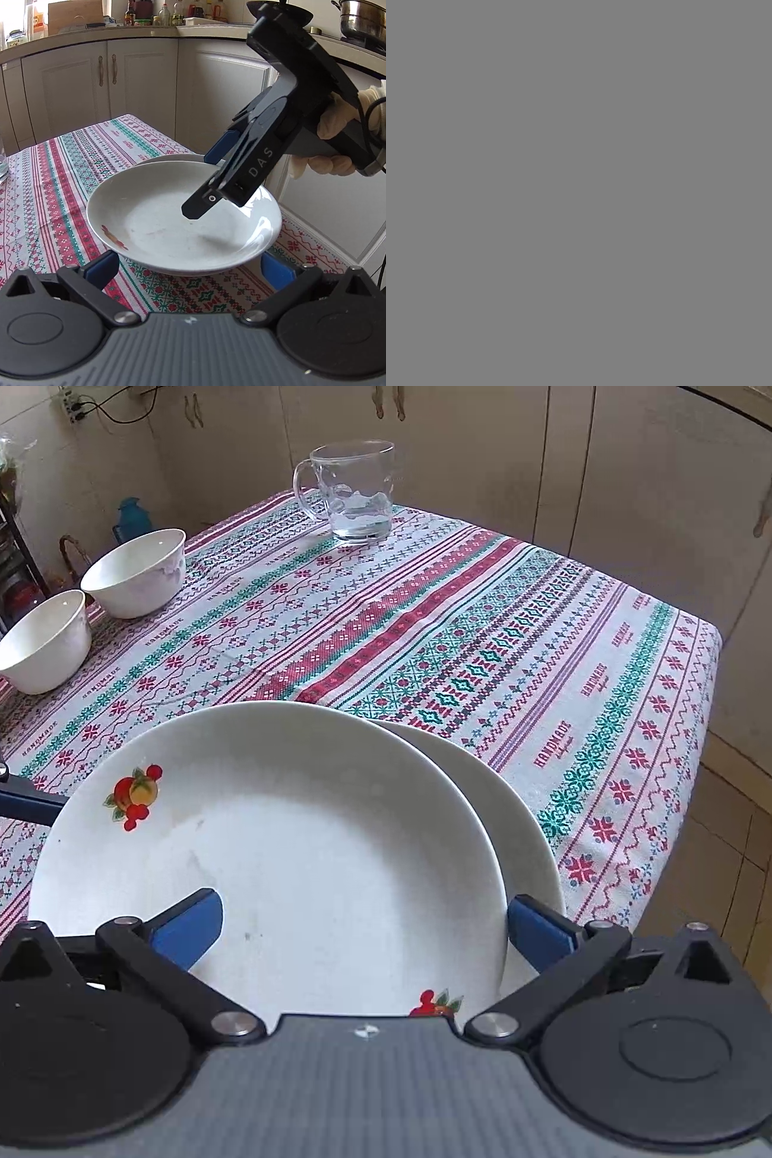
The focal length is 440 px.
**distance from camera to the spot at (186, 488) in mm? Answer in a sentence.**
The spot at (186, 488) lies at roughly 1413mm from the camera.

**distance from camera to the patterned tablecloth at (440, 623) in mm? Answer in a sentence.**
The patterned tablecloth at (440, 623) lies at roughly 315mm from the camera.

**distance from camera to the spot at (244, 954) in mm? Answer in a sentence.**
The spot at (244, 954) lies at roughly 138mm from the camera.

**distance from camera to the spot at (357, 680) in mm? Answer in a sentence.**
The spot at (357, 680) lies at roughly 282mm from the camera.

